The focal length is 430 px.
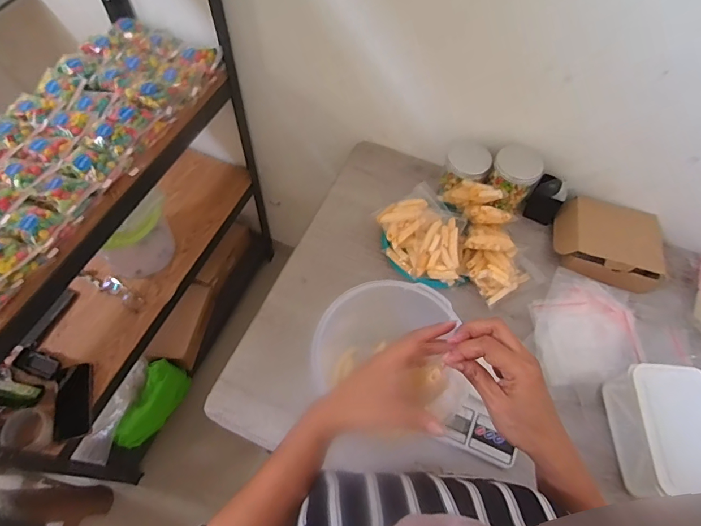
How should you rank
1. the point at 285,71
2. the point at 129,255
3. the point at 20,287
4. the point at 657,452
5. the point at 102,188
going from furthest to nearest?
the point at 129,255
the point at 285,71
the point at 102,188
the point at 20,287
the point at 657,452

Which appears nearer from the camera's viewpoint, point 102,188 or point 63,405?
point 102,188

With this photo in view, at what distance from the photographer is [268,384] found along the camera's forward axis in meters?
0.722

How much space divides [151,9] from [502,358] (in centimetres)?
106.7

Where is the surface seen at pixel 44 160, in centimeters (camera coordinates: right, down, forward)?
(-56.7, -19.0, 77.8)

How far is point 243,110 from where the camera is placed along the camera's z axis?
3.682ft

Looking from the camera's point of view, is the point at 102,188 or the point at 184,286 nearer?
the point at 102,188

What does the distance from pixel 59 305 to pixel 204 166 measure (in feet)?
1.763

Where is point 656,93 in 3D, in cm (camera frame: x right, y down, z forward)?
(52.2, -28.9, 74.8)

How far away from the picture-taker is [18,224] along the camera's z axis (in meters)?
0.706

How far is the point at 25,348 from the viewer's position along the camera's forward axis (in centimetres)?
100.7

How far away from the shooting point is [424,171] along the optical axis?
98.0 cm

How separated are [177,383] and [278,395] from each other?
0.696m

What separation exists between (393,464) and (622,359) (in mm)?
440

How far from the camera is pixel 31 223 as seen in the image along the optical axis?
711 millimetres

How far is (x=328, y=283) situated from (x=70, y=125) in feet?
1.944

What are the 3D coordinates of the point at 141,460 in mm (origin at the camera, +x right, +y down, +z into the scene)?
(-641, 601, 1293)

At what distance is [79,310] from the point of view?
1069 mm

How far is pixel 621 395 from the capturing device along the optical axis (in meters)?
0.737

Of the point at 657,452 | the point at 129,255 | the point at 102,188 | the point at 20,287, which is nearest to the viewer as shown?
the point at 657,452

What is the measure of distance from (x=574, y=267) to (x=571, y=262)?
0.047ft

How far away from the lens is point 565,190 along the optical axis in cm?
87.4

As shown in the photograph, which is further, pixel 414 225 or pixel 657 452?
pixel 414 225
